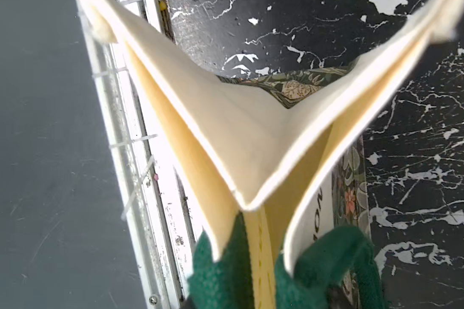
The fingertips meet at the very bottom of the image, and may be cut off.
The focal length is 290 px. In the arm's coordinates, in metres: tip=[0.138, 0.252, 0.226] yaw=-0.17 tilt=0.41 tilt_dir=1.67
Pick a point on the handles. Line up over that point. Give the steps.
Handles: pixel (224, 275)
Going straight down, the gripper lands at: (268, 300)
Offset right in the picture ≈ -0.008 m
Offset up in the picture ≈ 0.020 m
Picture right, in the arm's axes = (cos(yaw), sin(yaw)) = (cos(-0.17), sin(-0.17)) = (0.986, -0.169)
Picture up, in the arm's axes = (-sin(yaw), cos(yaw)) = (0.169, 0.986)
Move = offset right * picture right + offset up * picture up = -0.008 * (0.986, -0.169) + 0.020 * (0.169, 0.986) = (-0.005, 0.021) m
Target = tip + move = (0.138, 0.252) + (-0.005, 0.021) = (0.133, 0.273) m
Distance to move = sqrt((-0.005)^2 + 0.021^2) = 0.022 m
Already lined up (within 0.02 m)? 0.022 >= 0.02, so no
